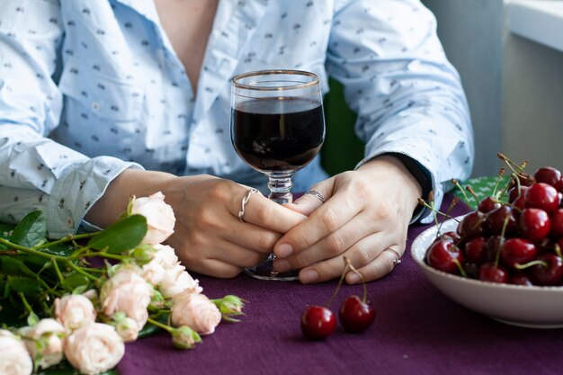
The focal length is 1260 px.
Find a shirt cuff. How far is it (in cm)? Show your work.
Position in the image: (80, 192)
Endpoints: (47, 229), (113, 157)
Size in the image = √((113 − 47)² + (229 − 157)²) = 98 px
Actual size ≈ 7.4 cm
Distance from the camera = focal length × actual size / size in the image = 1260 × 7.4 / 98 = 95.1 cm
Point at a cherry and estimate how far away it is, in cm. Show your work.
Position in the image: (356, 315)
Endpoints: (344, 299), (367, 328)
Size in the image = √((367 − 344)² + (328 − 299)²) = 37 px
Actual size ≈ 2.2 cm
Distance from the camera = focal length × actual size / size in the image = 1260 × 2.2 / 37 = 74.9 cm
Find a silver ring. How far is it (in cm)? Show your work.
Position in the image: (245, 203)
Endpoints: (238, 220), (251, 188)
Size in the image = √((251 − 238)² + (220 − 188)²) = 35 px
Actual size ≈ 2.4 cm
Distance from the camera = focal length × actual size / size in the image = 1260 × 2.4 / 35 = 86.4 cm
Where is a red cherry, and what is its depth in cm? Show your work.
Position in the image: (444, 256)
Endpoints: (428, 247), (461, 263)
Size in the image = √((461 − 428)² + (263 − 247)²) = 37 px
Actual size ≈ 2.3 cm
Distance from the camera = focal length × actual size / size in the image = 1260 × 2.3 / 37 = 78.3 cm
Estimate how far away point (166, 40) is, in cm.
110.3
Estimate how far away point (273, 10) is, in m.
1.133
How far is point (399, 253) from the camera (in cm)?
88.0
